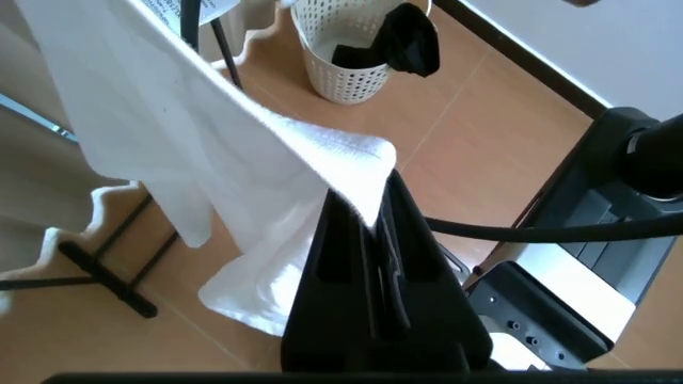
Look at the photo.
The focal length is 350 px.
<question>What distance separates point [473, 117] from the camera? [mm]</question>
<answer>Roughly 1467 millimeters.</answer>
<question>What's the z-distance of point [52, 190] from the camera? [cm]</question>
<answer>Roughly 101.2 centimeters.</answer>
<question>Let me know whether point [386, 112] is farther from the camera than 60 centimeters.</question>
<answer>Yes.</answer>
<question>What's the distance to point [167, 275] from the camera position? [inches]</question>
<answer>Roughly 47.8 inches.</answer>
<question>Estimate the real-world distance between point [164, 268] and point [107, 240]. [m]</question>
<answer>Roughly 0.222 meters.</answer>
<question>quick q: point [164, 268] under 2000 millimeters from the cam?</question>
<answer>Yes.</answer>
